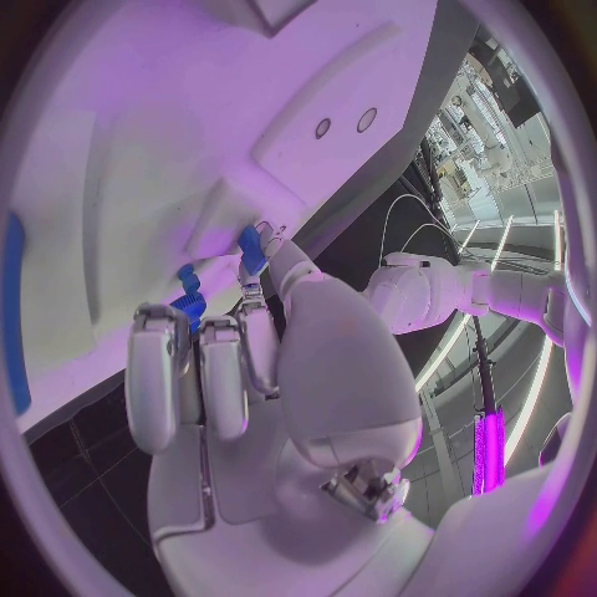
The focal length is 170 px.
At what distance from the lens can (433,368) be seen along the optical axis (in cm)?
172.7

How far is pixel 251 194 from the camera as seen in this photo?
10.1 cm

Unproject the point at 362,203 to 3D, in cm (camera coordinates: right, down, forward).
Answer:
(18.6, -20.3, 39.8)

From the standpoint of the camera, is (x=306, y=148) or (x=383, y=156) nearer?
(x=306, y=148)

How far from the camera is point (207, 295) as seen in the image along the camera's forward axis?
0.190 metres

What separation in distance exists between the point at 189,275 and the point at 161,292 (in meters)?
0.029

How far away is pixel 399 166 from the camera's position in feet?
1.108

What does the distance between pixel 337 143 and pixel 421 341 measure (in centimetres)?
129.3

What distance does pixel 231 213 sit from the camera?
3.93 inches

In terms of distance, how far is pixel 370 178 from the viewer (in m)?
0.260

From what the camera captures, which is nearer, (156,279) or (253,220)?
(156,279)

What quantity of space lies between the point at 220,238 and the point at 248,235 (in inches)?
0.81

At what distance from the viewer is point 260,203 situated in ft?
0.379

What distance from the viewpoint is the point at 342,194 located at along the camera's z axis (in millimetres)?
240

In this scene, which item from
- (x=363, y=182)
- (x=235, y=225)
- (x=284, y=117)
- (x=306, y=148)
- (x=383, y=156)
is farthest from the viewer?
(x=363, y=182)

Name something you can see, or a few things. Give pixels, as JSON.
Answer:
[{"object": "small blue gear", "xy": [189, 305]}]

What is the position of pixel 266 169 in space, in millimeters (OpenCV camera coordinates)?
(-16, -61, 88)
